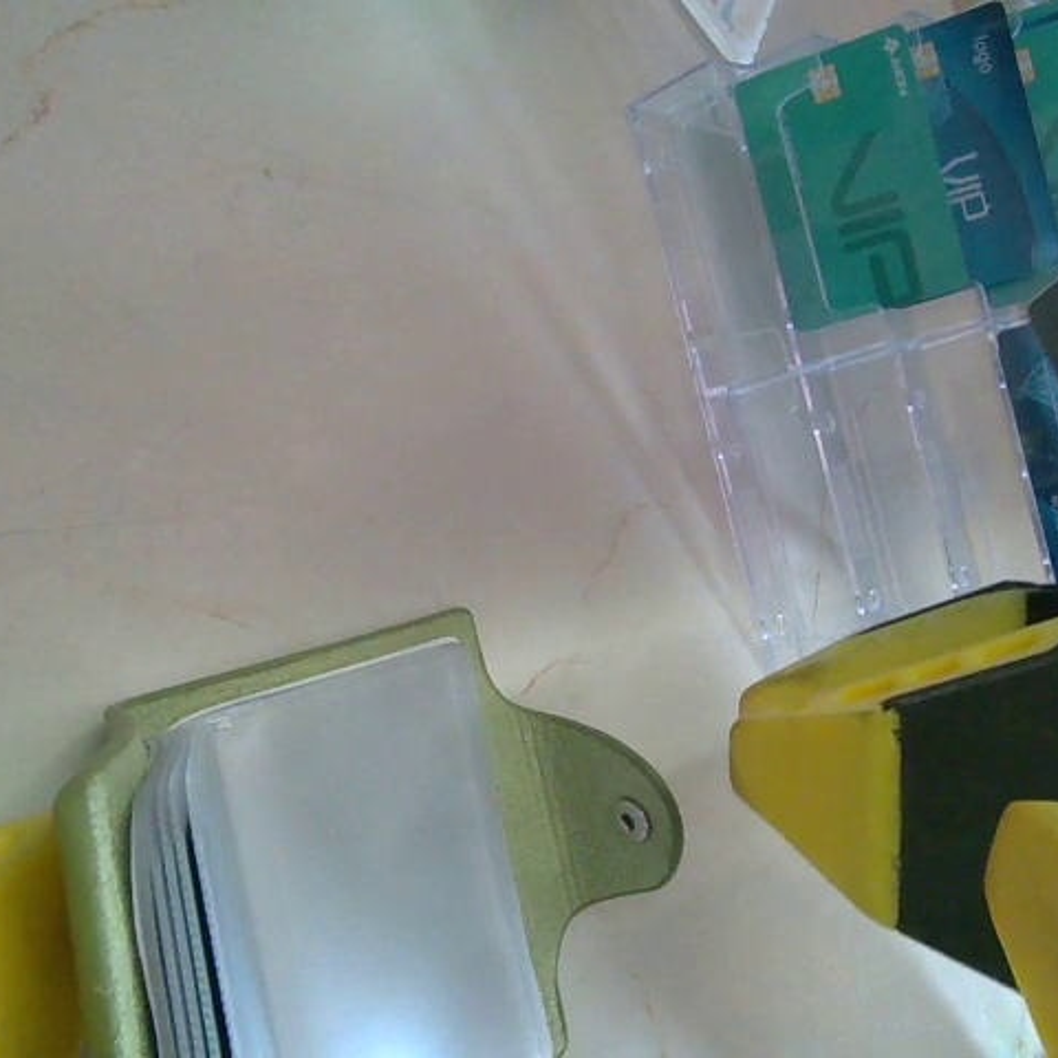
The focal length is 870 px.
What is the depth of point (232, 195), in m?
0.178
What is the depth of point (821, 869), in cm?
14.2
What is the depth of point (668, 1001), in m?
0.227
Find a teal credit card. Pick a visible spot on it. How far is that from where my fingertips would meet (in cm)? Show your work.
Where the fingertips would meet: at (553, 850), depth ≈ 9.4 cm
Teal credit card: at (838, 137), depth ≈ 27.7 cm
Ahead = object depth - fingertip depth = 27.7 - 9.4 = 18.3 cm
Right of the fingertips ≈ 9.5 cm
Down from the fingertips ≈ -16.0 cm
Straight-line distance = √(ahead² + right² + down²) = √(18.3² + 9.5² + (-16.0)²) = 26.1 cm
